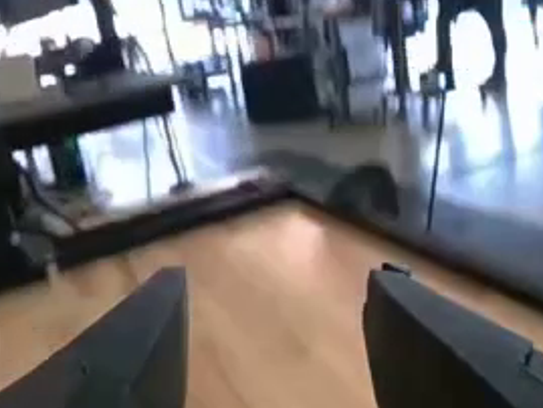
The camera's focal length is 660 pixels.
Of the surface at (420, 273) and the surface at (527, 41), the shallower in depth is the surface at (420, 273).
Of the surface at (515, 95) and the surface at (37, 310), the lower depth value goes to the surface at (37, 310).
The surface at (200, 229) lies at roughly 78.9 centimeters from the camera.
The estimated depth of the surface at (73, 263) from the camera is 74.1 centimeters.
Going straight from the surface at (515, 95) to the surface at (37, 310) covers 509.2 centimeters.
